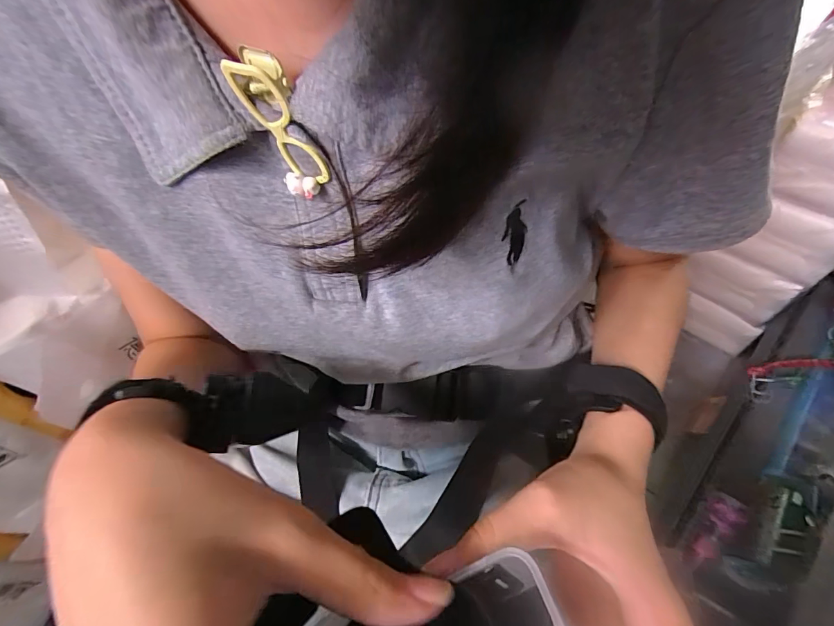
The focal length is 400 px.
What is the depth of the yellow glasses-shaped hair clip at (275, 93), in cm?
15.4
